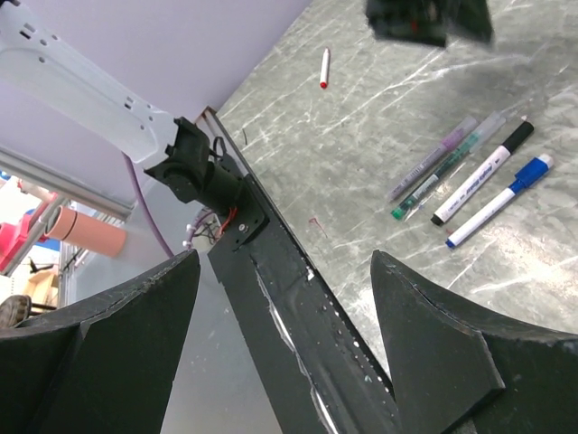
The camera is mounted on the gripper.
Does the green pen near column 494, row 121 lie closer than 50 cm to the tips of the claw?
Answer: Yep.
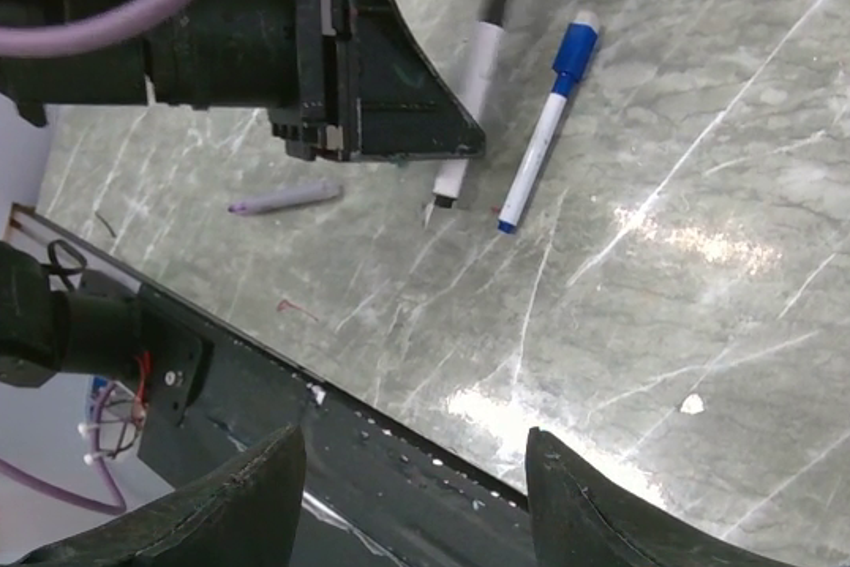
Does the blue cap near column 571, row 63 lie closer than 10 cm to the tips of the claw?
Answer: Nope.
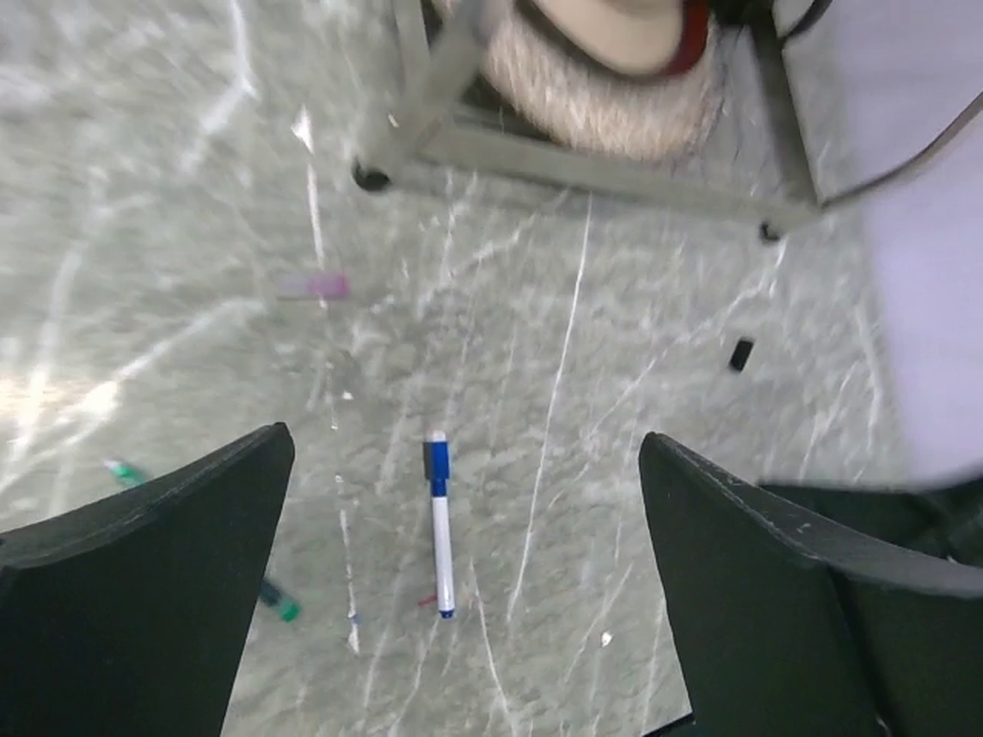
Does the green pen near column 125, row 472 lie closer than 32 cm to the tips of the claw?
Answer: Yep.
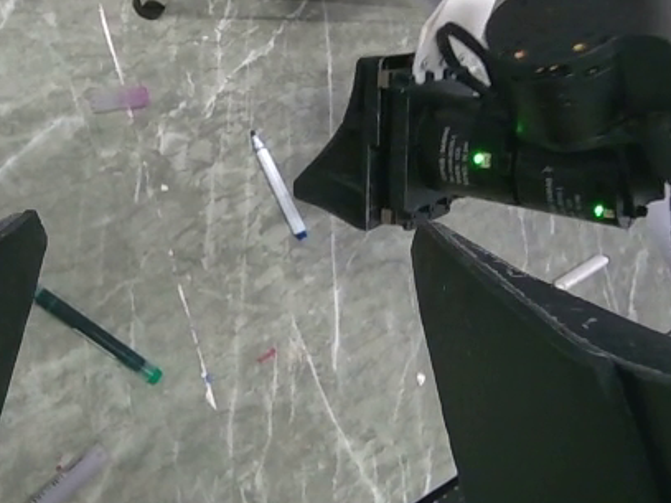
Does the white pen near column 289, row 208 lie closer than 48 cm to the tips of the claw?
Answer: Yep.
